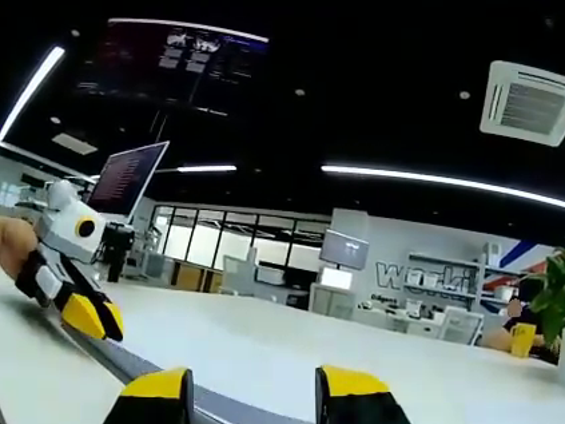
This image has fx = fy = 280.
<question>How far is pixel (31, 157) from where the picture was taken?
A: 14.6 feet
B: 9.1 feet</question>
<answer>A</answer>
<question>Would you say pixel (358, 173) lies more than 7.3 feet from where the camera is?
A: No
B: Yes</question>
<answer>B</answer>
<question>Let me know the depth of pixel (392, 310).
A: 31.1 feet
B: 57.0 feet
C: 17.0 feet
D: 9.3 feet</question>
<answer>D</answer>
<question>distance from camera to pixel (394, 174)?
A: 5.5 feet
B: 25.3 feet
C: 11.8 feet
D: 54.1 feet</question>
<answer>C</answer>
